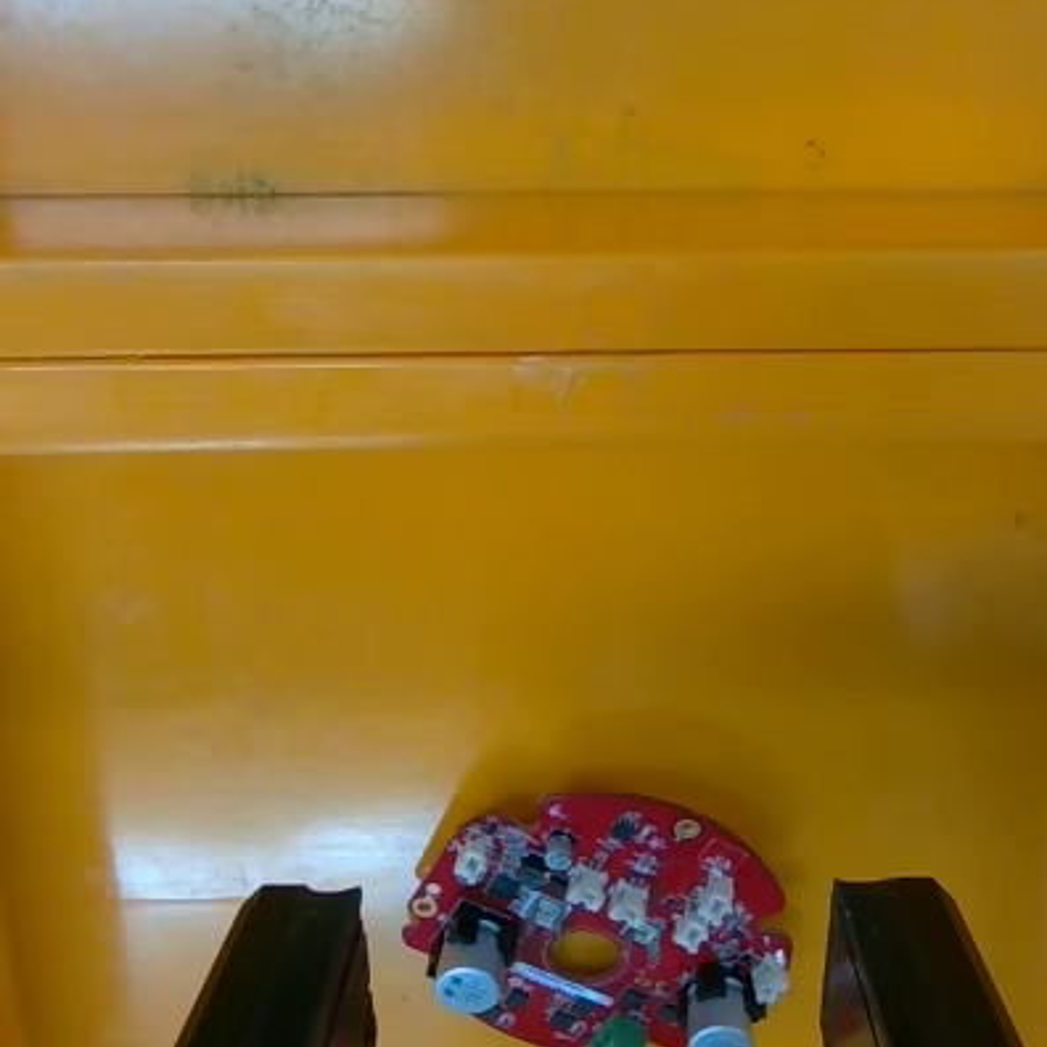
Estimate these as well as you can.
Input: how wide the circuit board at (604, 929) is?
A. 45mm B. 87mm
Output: B. 87mm
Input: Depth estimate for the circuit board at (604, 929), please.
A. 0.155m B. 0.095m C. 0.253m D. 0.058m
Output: C. 0.253m
